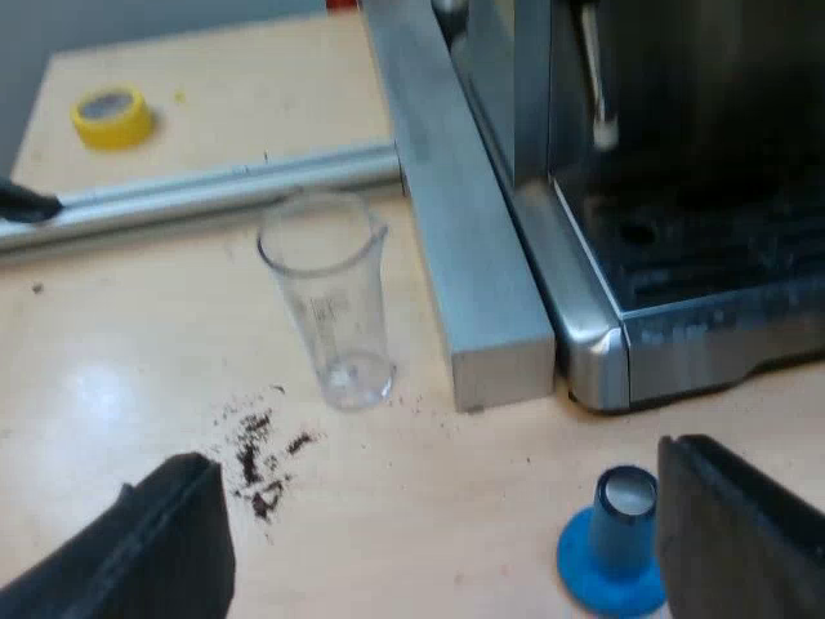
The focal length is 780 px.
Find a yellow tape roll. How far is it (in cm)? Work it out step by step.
Position in the image: (114, 117)
Edge pixels: (77, 131), (149, 111)
Span in the image = √((149 - 77)² + (131 - 111)²) = 75 px
Real span ≈ 5.4 cm
Distance from the camera = focal length · real span / span in the image = 780 · 5.4 / 75 = 56.2 cm
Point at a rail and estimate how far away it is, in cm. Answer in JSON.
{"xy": [194, 194], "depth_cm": 50.6}
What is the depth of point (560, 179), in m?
0.438
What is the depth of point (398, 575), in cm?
35.0
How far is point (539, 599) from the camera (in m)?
0.338
